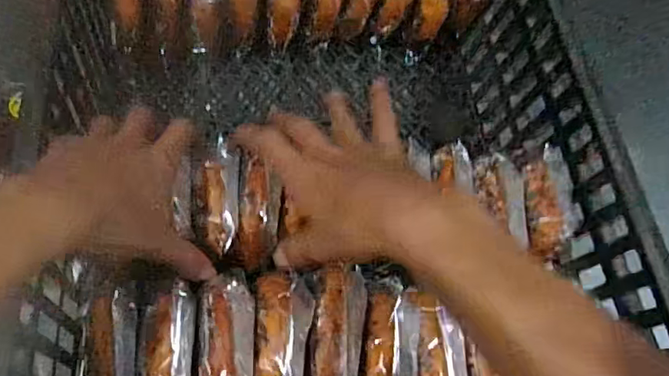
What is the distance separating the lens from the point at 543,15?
494 millimetres

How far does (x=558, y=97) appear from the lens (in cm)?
46.8

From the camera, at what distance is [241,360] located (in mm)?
325

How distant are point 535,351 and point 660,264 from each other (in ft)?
0.596

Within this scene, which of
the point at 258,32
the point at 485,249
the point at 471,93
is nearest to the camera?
the point at 485,249

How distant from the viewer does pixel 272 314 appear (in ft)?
1.133

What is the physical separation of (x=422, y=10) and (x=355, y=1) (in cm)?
6.9

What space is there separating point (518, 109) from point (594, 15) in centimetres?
10.0

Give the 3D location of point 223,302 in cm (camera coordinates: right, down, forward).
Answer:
(-7.3, 7.4, 33.6)

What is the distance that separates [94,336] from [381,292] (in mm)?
190

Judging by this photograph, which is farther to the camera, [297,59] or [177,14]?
[297,59]

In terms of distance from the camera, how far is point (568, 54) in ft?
1.500

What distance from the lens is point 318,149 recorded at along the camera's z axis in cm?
36.1

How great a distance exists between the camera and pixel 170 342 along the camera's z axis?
12.57 inches

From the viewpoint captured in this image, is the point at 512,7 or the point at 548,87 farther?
the point at 512,7

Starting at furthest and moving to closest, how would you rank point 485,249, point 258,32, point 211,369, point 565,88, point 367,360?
point 258,32
point 565,88
point 367,360
point 211,369
point 485,249

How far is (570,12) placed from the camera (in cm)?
46.3

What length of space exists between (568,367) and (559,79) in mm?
296

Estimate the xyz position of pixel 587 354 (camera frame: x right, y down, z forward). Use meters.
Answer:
(0.098, 0.066, 0.234)

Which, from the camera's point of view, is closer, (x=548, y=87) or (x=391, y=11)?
(x=548, y=87)

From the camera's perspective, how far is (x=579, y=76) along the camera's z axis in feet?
1.462

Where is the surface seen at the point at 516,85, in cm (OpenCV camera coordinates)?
(16.1, -9.4, 52.2)

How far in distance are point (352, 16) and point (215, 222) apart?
273 millimetres
